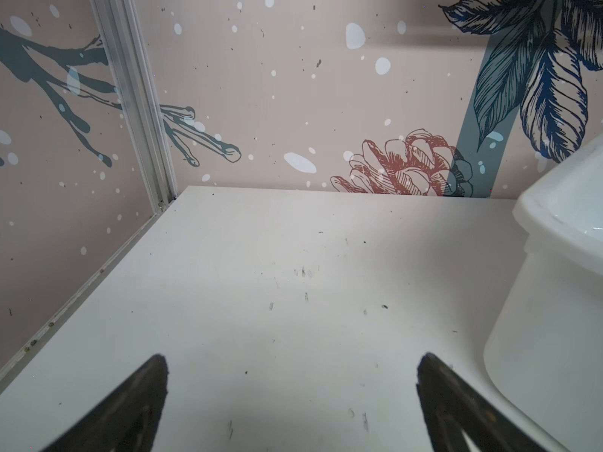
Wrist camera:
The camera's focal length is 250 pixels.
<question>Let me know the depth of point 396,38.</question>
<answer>Somewhere near 0.389 m.</answer>
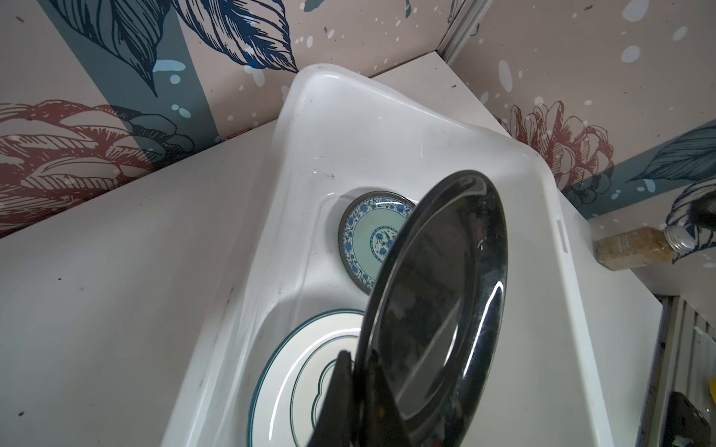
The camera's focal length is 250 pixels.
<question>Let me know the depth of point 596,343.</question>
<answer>Somewhere near 0.423 m.</answer>
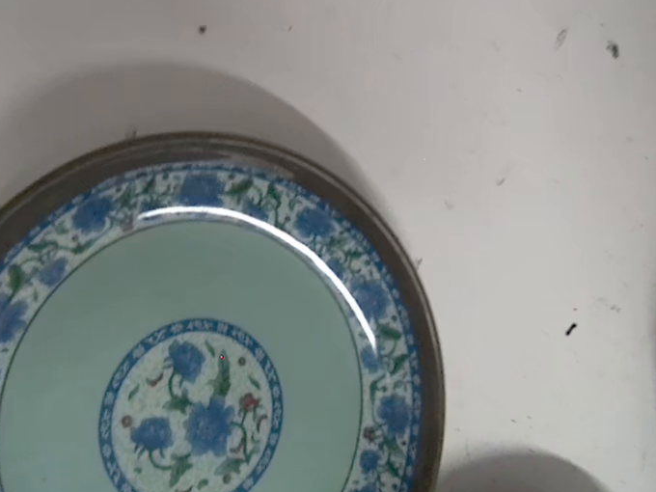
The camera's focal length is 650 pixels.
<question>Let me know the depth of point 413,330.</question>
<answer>Somewhere near 0.202 m.</answer>
